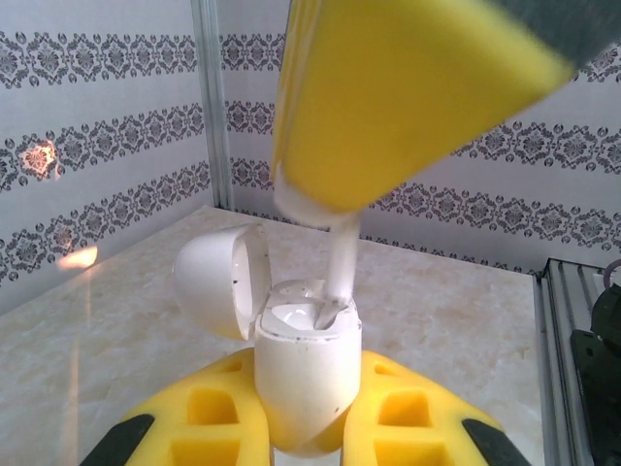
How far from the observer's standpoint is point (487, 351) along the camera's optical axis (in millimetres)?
489

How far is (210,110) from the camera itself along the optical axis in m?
0.873

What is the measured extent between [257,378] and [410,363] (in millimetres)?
440

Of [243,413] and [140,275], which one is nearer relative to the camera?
[243,413]

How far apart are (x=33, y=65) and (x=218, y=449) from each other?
26.65 inches

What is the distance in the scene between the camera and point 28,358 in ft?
1.573

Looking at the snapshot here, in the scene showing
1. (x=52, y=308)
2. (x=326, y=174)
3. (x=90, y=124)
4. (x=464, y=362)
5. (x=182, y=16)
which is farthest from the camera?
(x=182, y=16)

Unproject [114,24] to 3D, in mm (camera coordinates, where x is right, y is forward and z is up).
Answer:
(-322, 643, 360)

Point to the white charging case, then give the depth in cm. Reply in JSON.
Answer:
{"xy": [304, 374], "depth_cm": 7.0}

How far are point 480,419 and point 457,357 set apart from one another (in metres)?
0.459

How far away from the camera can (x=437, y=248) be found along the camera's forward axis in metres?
0.783

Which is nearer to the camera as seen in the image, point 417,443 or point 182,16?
point 417,443

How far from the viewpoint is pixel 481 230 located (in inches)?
28.64

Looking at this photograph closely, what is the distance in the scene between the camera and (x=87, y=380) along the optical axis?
449mm

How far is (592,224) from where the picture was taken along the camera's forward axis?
0.638 meters

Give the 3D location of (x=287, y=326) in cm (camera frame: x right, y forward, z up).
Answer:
(-0.3, 7.3, -1.7)

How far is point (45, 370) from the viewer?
0.463m

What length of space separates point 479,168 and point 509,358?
351 millimetres
